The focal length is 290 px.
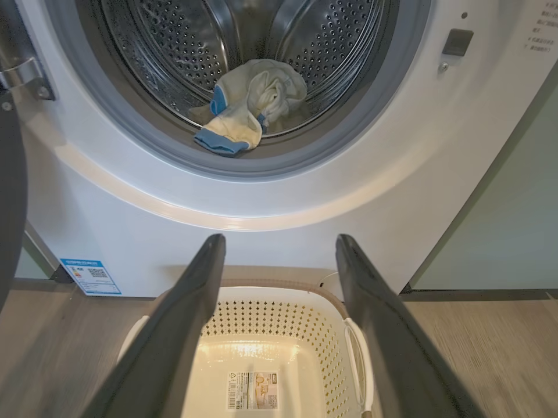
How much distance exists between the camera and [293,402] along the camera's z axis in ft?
1.488

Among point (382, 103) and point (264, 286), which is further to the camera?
point (264, 286)

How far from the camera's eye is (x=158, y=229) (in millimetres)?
403

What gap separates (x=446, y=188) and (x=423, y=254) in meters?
0.144

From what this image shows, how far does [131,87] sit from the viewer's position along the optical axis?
31.8cm

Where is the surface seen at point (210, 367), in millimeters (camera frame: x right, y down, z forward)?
(-116, 270, 485)

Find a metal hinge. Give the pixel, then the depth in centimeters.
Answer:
[21, 81], 25.1 centimeters

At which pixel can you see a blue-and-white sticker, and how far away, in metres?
[89,277], 0.498 metres

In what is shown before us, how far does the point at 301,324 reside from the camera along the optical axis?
50.0 centimetres

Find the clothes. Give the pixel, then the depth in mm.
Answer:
(251, 110), 418 mm

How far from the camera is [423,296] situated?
1.998 feet

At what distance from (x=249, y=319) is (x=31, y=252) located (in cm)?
36.7

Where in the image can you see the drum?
(173, 46)

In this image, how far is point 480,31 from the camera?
0.242 m

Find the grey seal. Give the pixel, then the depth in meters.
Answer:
[284, 168], 0.354 meters

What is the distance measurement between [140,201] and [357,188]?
0.931 ft

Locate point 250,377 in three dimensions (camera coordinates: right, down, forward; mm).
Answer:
(-47, 282, 476)

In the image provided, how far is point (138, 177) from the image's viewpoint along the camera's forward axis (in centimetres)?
36.0

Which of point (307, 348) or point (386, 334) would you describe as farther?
point (307, 348)

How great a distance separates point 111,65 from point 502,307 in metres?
0.833

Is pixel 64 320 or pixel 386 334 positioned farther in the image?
pixel 64 320

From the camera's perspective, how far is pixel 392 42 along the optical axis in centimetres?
25.0
